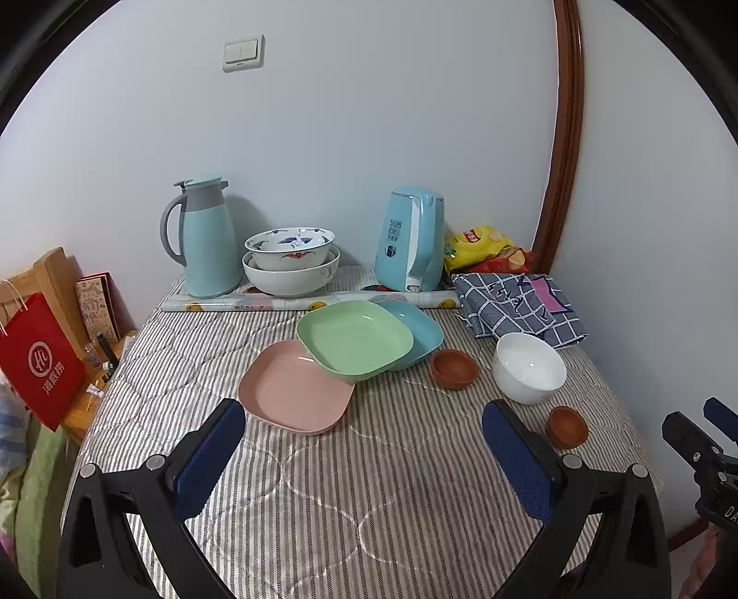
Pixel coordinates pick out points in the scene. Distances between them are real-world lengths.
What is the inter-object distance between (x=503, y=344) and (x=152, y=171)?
0.82 m

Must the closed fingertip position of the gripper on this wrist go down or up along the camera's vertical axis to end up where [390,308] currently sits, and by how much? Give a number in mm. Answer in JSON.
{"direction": "up", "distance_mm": 55}

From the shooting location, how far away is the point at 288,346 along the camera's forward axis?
0.40m

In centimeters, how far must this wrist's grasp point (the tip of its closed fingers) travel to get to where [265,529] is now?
21.7

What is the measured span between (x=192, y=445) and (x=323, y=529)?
0.23 meters

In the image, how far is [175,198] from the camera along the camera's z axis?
0.41 meters

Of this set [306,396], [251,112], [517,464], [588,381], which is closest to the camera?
[517,464]

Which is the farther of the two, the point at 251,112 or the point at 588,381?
the point at 251,112

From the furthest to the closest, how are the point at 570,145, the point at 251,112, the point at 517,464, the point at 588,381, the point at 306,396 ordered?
1. the point at 570,145
2. the point at 251,112
3. the point at 588,381
4. the point at 306,396
5. the point at 517,464

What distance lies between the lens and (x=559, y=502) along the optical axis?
51mm

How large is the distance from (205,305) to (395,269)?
37.8cm

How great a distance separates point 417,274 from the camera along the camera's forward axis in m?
0.52

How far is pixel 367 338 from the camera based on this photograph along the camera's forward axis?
1.344 ft

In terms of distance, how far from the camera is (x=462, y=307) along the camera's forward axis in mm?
520

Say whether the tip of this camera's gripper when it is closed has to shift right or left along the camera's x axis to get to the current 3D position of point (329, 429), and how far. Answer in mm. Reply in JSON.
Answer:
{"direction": "left", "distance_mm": 40}

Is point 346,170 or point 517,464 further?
point 346,170

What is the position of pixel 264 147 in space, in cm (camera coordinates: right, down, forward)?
(-21.5, -37.1, 50.1)

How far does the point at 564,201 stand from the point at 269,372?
816 millimetres

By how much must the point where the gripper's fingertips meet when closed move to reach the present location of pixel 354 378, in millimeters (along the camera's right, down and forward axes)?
(-11, 33, 197)

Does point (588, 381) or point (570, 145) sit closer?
point (588, 381)

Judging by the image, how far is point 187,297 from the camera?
514 mm

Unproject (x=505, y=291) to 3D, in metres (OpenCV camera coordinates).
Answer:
(0.279, -0.056, 0.512)

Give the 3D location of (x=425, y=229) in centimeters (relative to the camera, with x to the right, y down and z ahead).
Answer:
(10.3, -15.2, 45.1)

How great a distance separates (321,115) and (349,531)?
69.6cm

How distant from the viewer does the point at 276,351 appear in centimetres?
39.5

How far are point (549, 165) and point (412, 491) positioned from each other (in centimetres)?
83.2

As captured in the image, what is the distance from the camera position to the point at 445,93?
1.537 feet
